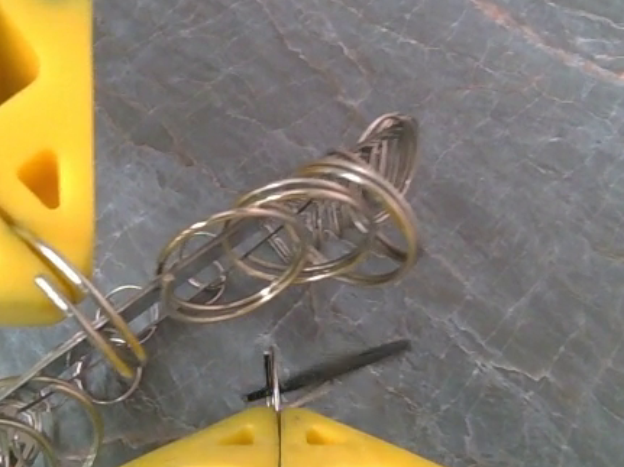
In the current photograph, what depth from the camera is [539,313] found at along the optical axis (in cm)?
21.6

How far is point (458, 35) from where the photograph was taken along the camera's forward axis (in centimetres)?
29.1

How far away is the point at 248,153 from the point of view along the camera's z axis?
24.7 centimetres

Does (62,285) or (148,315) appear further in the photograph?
(148,315)

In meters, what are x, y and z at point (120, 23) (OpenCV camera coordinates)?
(-0.099, -0.108, 0.284)

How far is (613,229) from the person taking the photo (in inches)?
9.31

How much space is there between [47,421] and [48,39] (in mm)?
162

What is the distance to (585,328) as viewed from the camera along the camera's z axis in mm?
214

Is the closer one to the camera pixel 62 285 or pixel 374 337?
pixel 62 285

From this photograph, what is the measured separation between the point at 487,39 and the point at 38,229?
27.5 centimetres

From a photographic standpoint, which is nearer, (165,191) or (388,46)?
(165,191)

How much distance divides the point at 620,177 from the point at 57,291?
24.9cm

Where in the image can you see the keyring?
(307,221)

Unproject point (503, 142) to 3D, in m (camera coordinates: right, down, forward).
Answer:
(0.085, -0.041, 0.257)

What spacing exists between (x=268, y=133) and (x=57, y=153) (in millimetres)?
194

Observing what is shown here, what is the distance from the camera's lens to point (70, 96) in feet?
0.211

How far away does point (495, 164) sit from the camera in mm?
250

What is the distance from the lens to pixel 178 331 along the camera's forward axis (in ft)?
0.674
